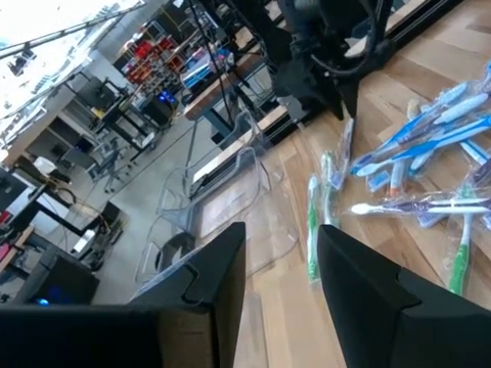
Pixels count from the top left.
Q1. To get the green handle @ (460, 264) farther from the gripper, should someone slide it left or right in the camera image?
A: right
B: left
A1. A

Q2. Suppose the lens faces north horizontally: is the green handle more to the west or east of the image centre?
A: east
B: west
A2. A

